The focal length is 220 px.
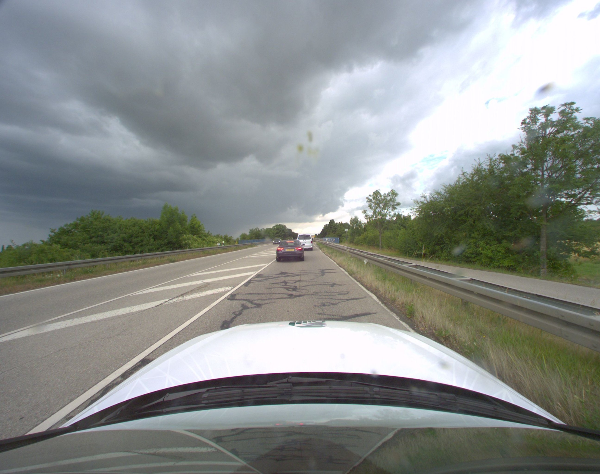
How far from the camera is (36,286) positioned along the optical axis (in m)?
7.54

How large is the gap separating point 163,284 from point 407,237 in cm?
1428

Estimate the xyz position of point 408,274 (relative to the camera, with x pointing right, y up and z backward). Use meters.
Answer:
(2.57, -0.95, -5.51)

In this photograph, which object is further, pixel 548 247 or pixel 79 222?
pixel 79 222

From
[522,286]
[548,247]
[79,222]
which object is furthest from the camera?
[79,222]

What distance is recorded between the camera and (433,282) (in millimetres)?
4456

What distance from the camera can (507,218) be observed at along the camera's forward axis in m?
9.90

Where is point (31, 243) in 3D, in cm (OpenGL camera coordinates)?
(-1204, -34, -990)

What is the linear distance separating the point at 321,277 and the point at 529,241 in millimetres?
8498

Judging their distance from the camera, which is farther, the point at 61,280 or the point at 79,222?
the point at 79,222

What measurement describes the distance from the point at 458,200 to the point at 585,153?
13.4 ft

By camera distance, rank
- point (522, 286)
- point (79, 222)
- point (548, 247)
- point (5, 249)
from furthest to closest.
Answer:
point (79, 222) > point (5, 249) > point (548, 247) > point (522, 286)

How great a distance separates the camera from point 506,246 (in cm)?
983

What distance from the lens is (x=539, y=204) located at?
878cm

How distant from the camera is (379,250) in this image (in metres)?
21.6

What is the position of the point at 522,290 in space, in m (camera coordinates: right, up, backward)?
(5.77, -1.42, -5.93)

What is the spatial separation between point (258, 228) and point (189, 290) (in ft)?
222

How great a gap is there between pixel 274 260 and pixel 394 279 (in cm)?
987

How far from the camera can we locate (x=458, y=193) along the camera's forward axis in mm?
10781

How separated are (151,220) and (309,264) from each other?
1827 centimetres

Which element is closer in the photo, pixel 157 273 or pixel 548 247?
pixel 548 247

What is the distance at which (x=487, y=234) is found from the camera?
10753 millimetres

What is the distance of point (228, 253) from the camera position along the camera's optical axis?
2534 centimetres
